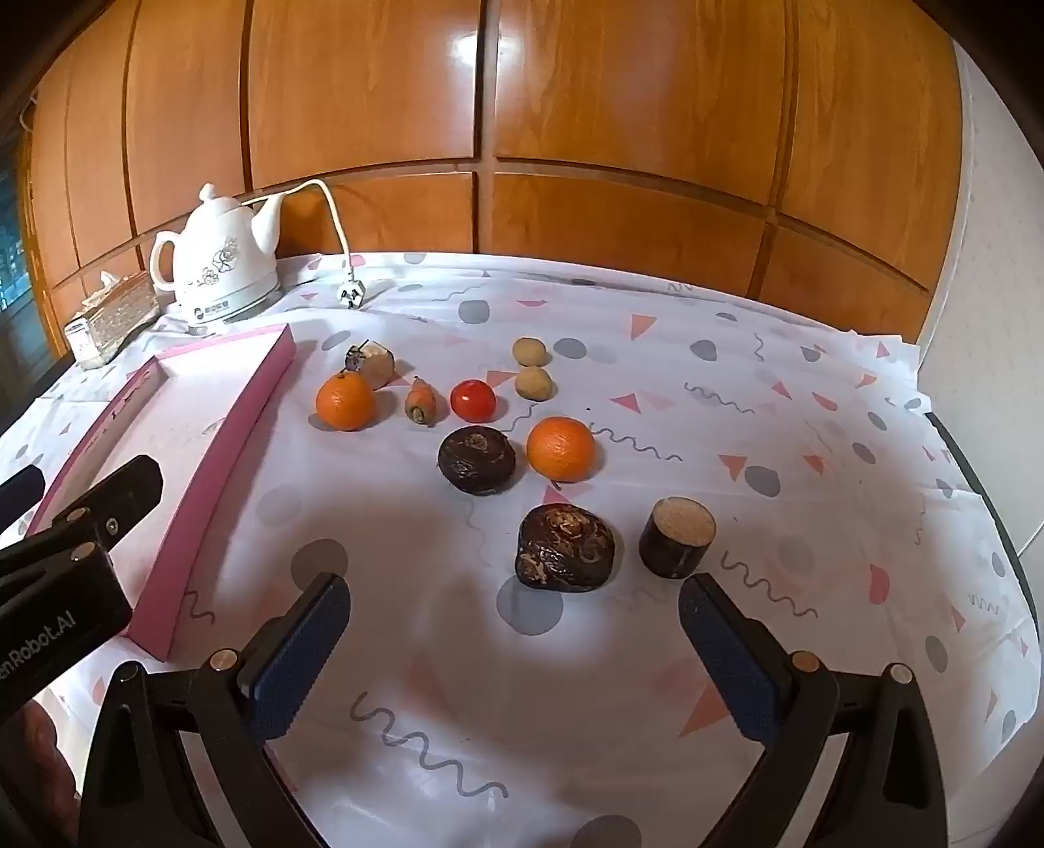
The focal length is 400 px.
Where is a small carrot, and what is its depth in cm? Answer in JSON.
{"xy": [421, 402], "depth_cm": 25.7}
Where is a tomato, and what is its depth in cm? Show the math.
Location: (474, 400)
Opposite edges: (449, 401), (498, 401)
Span in the image = 498 − 449 = 49 px
Physical span ≈ 3.3 cm
Depth = focal length × physical span ÷ span in the image = 400 × 3.3 ÷ 49 = 26.9 cm
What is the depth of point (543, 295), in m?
0.433
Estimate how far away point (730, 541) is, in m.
0.206
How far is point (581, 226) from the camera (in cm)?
45.1
